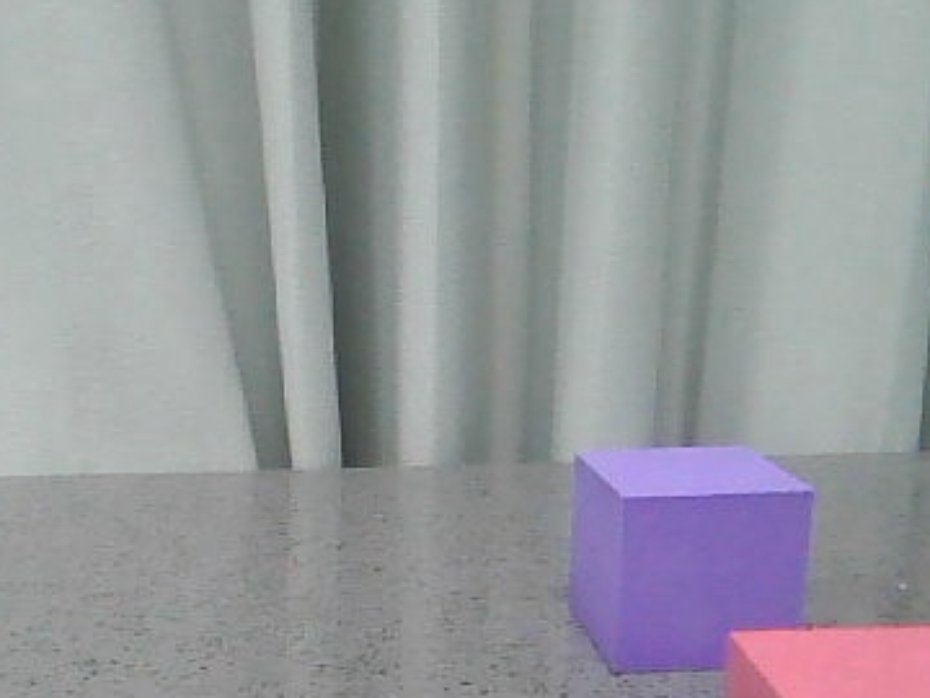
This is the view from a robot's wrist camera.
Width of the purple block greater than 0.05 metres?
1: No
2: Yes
2
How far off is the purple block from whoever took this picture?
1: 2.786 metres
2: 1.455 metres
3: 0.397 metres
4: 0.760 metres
3
